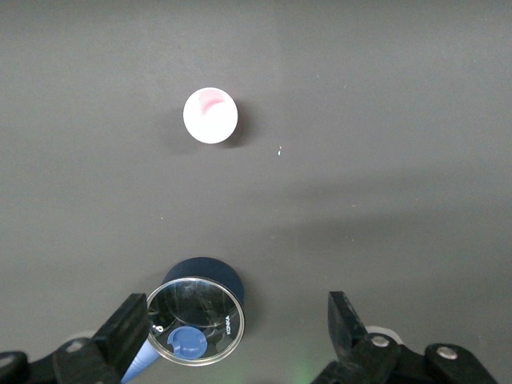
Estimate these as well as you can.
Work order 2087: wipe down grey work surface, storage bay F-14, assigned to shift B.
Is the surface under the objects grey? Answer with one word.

Yes

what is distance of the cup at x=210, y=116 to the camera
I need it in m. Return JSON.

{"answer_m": 0.476}

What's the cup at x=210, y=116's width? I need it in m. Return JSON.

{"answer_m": 0.078}

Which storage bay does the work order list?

Bay F-14

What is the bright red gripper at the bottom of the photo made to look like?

The gripper at the bottom of the photo is black, not red.

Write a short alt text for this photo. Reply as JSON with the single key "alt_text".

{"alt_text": "Black gripper fingers over a grey surface, with a small white round item and a dark blue container with a clear round top."}

